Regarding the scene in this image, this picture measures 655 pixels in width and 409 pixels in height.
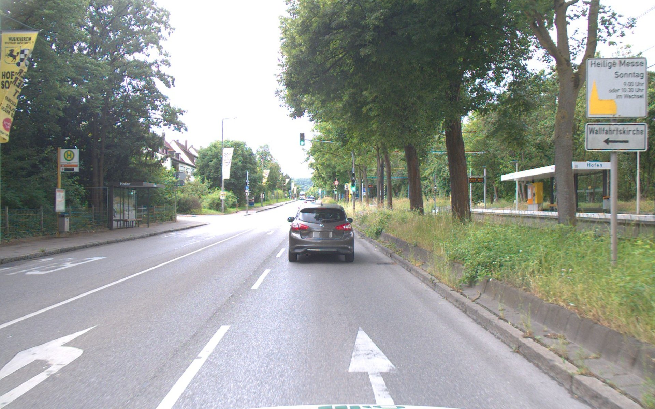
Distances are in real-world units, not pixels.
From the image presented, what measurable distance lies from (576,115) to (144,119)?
29.2m

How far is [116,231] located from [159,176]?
8.42 metres

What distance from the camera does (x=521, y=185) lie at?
58.5m

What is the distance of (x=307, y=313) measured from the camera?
782 cm

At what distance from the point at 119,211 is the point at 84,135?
5042 mm

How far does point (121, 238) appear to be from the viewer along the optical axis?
78.9 feet

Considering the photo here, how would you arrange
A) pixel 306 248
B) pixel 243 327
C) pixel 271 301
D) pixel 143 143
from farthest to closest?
pixel 143 143
pixel 306 248
pixel 271 301
pixel 243 327

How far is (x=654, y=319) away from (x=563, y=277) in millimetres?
1813

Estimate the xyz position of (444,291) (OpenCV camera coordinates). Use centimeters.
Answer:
(193, 150, 953)

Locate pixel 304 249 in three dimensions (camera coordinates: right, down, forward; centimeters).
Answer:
(-73, 116, 1385)

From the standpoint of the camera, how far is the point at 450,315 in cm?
774

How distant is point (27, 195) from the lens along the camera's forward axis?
22.2 meters

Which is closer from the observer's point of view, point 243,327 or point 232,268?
point 243,327

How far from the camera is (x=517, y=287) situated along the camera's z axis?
744 centimetres

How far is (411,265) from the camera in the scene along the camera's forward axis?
12.9 m

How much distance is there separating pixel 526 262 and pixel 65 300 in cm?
707

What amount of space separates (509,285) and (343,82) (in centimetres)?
915

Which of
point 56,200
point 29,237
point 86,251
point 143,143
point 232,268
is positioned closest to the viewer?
point 232,268

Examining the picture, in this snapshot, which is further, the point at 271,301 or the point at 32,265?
the point at 32,265

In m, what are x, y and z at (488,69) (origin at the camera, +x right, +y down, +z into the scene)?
(4.03, -3.28, 14.32)

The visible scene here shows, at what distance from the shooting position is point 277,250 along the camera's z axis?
708 inches

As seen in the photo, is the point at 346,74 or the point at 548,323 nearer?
the point at 548,323

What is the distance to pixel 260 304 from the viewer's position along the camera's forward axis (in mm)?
8404
